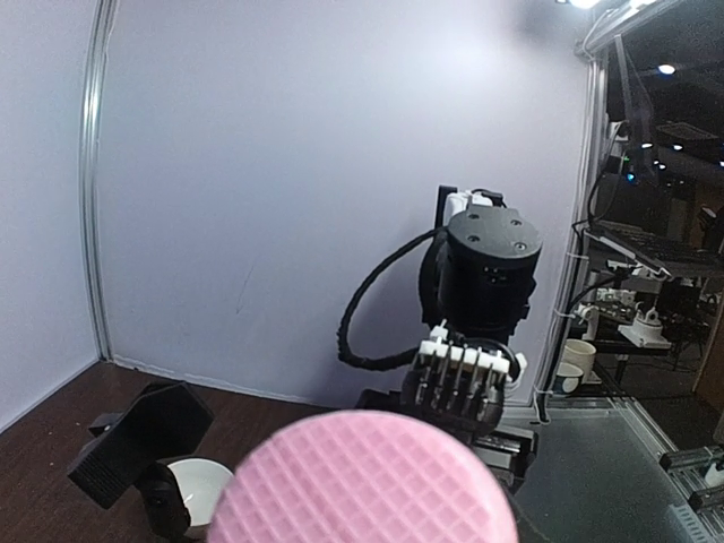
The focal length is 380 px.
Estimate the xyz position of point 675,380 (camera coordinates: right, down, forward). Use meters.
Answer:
(2.437, 0.781, 2.315)

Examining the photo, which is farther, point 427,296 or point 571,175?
point 571,175

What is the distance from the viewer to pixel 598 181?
0.582 m

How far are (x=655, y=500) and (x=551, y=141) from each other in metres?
0.653

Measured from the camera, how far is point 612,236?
53.9 cm

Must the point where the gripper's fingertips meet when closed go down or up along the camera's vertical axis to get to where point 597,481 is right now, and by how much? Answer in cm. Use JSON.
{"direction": "down", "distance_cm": 27.7}

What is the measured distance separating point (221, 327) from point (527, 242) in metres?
0.693

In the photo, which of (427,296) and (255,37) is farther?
(255,37)

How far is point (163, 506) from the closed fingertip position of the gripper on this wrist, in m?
0.137

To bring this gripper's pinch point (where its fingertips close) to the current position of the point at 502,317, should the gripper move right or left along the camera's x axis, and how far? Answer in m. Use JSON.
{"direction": "right", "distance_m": 0.078}

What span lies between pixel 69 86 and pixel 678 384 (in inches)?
146.34

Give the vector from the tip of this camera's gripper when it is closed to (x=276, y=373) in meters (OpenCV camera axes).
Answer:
(-0.202, 0.139, 0.680)

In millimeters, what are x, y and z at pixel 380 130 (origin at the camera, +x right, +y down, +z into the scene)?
(16, -267, 633)

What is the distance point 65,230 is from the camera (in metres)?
0.641

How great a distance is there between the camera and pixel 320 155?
65.4cm

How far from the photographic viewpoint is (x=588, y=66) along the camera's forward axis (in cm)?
55.0

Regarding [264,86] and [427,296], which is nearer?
[427,296]

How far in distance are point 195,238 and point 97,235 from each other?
0.282 meters

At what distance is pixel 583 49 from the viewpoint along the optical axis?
52.7cm

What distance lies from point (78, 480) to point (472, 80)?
2.361 ft

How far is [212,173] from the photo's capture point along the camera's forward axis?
678 mm

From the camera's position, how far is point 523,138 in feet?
2.006

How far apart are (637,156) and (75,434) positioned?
101.8cm

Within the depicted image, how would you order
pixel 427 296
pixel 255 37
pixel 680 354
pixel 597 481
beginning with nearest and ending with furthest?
1. pixel 427 296
2. pixel 597 481
3. pixel 255 37
4. pixel 680 354

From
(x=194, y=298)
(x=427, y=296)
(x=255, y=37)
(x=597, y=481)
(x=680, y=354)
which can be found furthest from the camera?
(x=680, y=354)

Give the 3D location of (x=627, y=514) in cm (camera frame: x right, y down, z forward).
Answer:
(39.3, 35.5, 42.1)

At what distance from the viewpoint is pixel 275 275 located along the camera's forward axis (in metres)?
0.720
